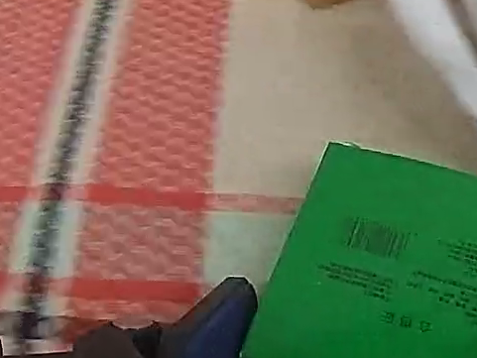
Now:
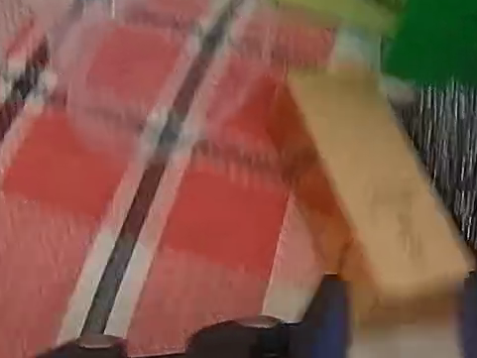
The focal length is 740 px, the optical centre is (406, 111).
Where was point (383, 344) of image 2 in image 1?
[341, 13]
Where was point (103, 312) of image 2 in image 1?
[99, 41]
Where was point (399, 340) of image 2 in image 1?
[355, 8]
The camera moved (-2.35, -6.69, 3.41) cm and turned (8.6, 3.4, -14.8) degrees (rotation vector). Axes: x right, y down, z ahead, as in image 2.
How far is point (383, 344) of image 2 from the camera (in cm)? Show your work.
Match in image 1: (341, 13)
Lens distortion: too large to triangulate
Depth ~ 19.7 cm
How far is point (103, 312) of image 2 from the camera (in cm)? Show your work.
Match in image 1: (99, 41)
Lens distortion: too large to triangulate
Depth ~ 17.3 cm
